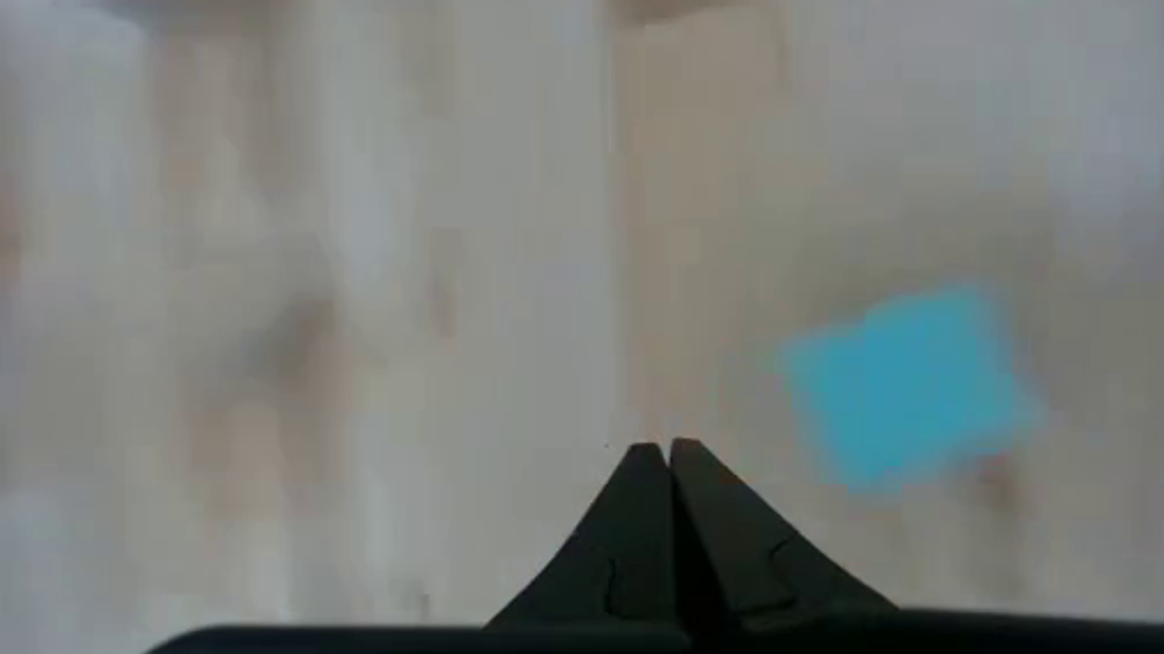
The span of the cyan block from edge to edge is 1.7 inches.
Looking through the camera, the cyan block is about 6.2 inches away.
